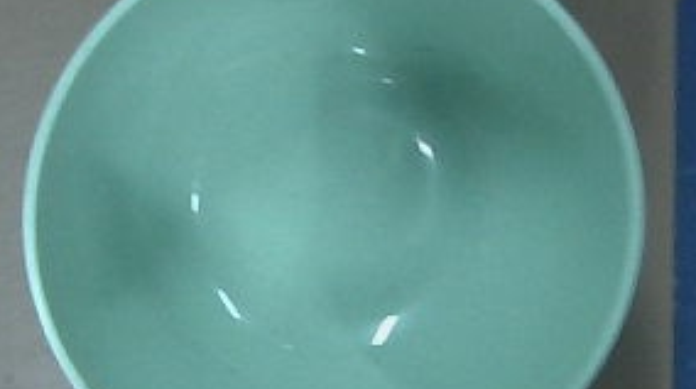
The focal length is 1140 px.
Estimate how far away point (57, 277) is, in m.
0.285
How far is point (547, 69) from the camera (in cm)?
29.5
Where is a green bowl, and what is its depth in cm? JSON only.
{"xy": [336, 189], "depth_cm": 34.7}
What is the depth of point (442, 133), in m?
0.343
